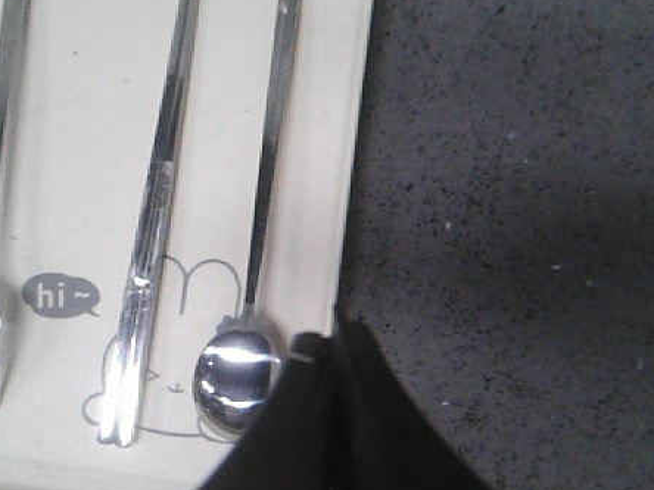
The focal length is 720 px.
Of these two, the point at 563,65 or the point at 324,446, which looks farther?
the point at 563,65

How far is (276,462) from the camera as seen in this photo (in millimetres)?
79

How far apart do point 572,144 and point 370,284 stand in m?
0.10

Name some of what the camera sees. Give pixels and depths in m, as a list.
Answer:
- counter [578,144]: 0.290 m

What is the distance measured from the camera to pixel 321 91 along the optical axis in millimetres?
293

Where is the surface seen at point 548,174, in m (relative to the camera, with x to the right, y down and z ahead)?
(0.089, -0.028, 0.290)

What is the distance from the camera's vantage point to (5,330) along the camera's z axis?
0.983ft

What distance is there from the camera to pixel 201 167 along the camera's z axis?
296 mm

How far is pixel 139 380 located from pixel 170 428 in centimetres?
2.3

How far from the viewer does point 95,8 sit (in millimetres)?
298

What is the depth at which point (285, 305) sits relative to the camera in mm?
293

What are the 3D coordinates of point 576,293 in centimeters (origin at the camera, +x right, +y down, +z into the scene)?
(9.8, 1.9, 28.9)

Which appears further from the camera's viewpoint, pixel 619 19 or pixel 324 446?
pixel 619 19

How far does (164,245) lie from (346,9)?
0.400 feet

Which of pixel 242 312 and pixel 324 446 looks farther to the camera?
pixel 242 312

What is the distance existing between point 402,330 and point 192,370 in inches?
3.38

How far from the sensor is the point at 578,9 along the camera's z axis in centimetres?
29.0

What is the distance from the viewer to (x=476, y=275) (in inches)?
11.47
